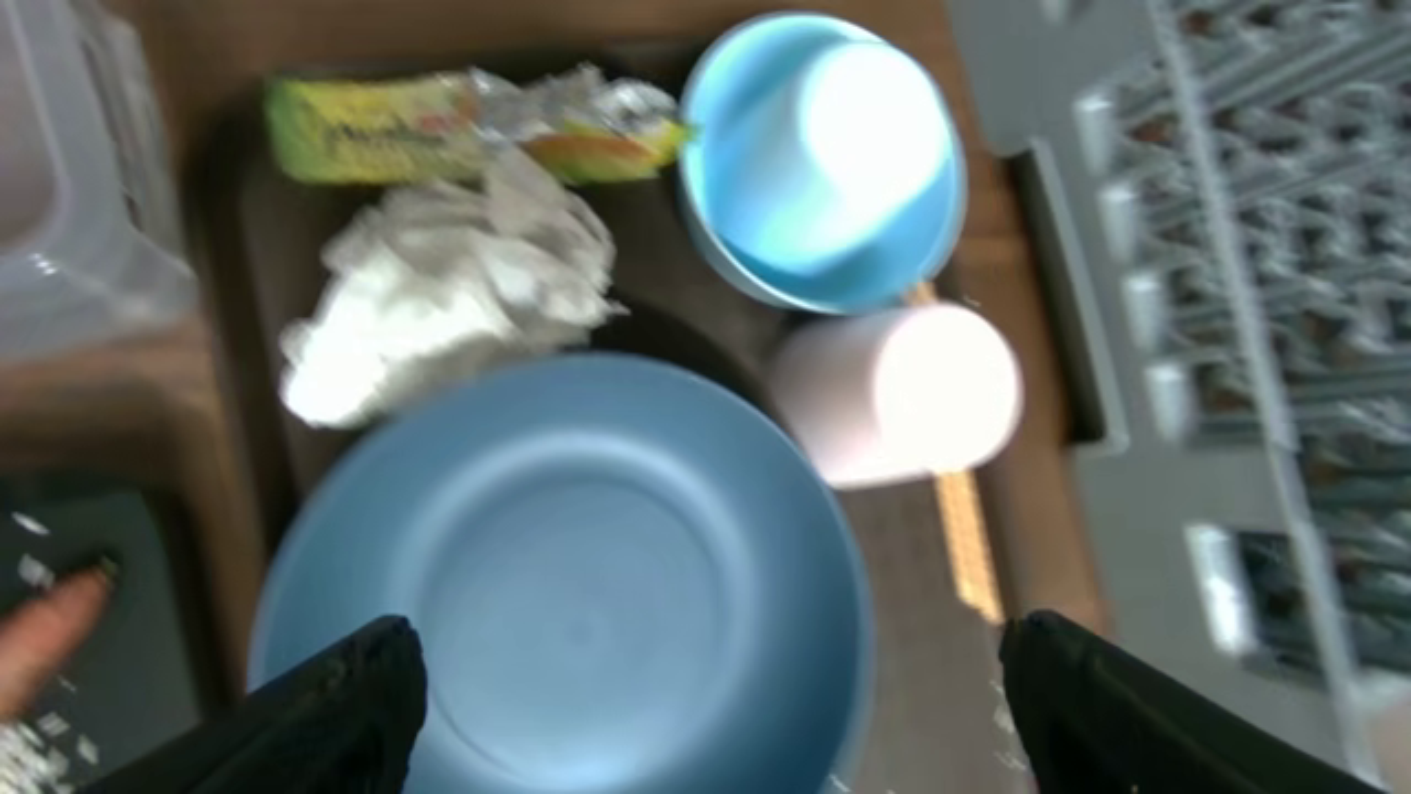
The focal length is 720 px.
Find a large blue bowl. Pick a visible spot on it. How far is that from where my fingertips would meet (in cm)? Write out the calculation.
Where the fingertips would meet: pixel (704, 652), depth ≈ 9.5 cm
Large blue bowl: pixel (565, 596), depth ≈ 28.1 cm
Forward = object depth - fingertip depth = 28.1 - 9.5 = 18.6 cm
Right of the fingertips ≈ -5.6 cm
Down from the fingertips ≈ 4.4 cm
Distance = √(forward² + right² + down²) = √(18.6² + (-5.6)² + 4.4²) = 19.9 cm
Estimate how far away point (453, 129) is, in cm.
26.6
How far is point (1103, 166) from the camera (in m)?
0.305
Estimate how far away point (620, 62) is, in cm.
30.7
